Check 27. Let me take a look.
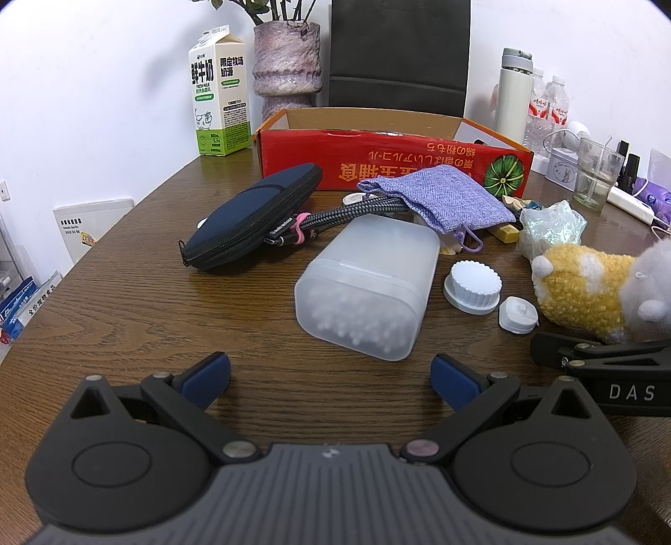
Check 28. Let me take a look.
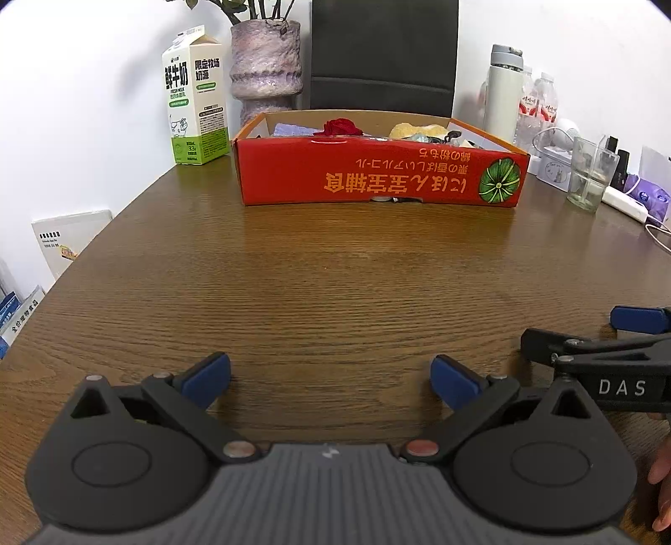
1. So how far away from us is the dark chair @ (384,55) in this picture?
42.0 cm
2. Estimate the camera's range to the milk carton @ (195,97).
37.4 cm
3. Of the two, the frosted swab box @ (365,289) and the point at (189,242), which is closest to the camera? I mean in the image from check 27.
the frosted swab box @ (365,289)
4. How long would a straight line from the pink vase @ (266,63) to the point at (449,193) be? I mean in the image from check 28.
36.3 cm
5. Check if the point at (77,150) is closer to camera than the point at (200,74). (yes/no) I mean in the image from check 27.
no
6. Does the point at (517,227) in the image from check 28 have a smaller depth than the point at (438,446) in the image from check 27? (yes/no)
no
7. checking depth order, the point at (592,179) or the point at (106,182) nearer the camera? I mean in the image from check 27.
the point at (592,179)
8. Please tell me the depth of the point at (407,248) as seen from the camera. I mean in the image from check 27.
17.2 cm
